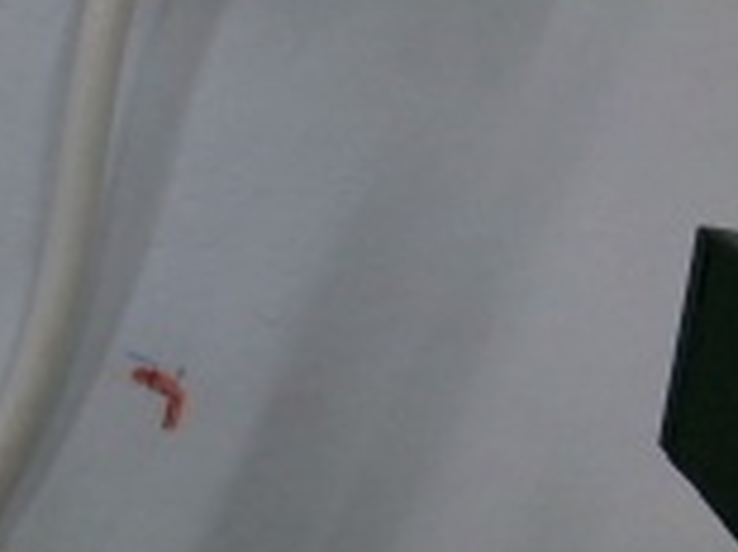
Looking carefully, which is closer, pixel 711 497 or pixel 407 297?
pixel 711 497

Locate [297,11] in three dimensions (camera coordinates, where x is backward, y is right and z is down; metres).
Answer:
(-0.168, -0.012, -0.043)

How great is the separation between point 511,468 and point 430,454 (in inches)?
0.52

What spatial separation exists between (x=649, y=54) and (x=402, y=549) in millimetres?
90

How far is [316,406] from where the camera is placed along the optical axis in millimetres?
166

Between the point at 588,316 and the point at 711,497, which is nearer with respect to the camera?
the point at 711,497

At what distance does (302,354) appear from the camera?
16.6 centimetres

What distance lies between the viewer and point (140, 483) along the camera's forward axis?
0.161m

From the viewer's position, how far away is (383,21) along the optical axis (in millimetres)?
171

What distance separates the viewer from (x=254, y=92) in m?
0.167

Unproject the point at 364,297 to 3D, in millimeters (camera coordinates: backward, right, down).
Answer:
(-168, -1, 3)

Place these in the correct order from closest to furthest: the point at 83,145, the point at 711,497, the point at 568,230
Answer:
the point at 711,497
the point at 83,145
the point at 568,230

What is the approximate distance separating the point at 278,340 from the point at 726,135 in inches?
3.16

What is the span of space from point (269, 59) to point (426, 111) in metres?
0.027

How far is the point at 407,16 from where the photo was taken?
0.562ft

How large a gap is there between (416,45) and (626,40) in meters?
0.034

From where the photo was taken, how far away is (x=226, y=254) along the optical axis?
0.541 feet

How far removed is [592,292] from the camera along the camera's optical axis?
175mm

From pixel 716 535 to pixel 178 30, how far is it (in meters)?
0.119

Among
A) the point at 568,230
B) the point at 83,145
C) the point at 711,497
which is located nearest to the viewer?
the point at 711,497

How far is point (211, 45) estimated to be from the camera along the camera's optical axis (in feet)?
0.544

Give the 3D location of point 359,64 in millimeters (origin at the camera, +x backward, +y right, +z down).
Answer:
(-170, -2, -34)

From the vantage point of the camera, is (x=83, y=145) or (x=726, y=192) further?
(x=726, y=192)
